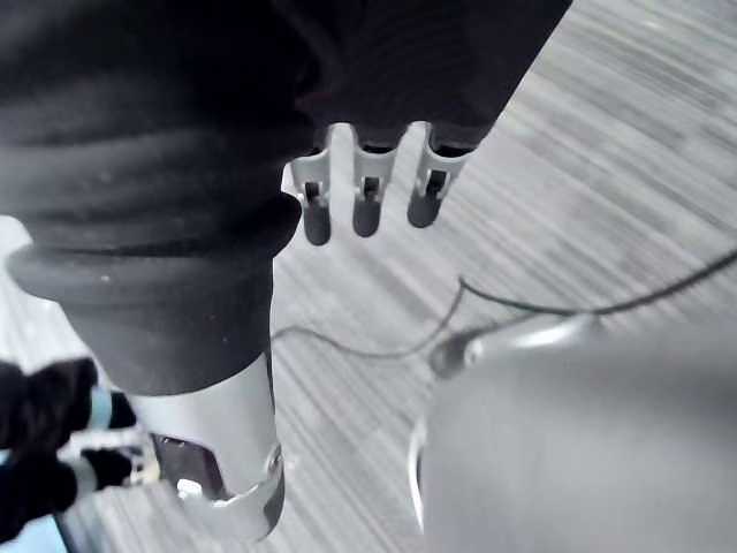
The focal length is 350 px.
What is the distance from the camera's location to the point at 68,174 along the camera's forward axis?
0.05 metres

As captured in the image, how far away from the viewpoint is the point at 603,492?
0.13 meters

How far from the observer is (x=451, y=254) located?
632 mm

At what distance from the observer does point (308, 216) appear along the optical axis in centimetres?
16.0

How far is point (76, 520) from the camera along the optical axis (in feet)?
3.00

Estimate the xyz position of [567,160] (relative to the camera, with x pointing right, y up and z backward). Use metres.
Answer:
(0.363, 0.226, -0.607)

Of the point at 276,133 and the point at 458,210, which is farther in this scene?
the point at 458,210

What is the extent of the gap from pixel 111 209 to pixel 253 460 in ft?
0.26

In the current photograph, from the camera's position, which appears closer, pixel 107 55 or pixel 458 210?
pixel 107 55

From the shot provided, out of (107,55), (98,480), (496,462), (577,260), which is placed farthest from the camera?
(98,480)

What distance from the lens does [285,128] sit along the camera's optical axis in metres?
0.06

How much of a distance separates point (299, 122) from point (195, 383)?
0.06 metres

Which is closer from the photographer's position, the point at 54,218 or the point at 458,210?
the point at 54,218

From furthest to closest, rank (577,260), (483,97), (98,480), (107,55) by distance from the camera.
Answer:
(98,480), (577,260), (483,97), (107,55)

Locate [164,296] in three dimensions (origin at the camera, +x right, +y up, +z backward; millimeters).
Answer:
(-34, -1, -61)

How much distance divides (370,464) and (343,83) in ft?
2.11

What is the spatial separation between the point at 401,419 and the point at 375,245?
324 millimetres

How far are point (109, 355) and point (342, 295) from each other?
0.62 m

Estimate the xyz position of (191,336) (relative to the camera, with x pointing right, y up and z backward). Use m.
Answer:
(-0.033, -0.009, -0.070)

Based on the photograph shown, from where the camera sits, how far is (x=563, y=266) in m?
0.57

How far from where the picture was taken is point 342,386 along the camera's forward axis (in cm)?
64.7

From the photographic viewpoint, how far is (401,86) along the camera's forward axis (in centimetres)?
8.6

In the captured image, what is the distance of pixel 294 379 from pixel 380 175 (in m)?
0.58
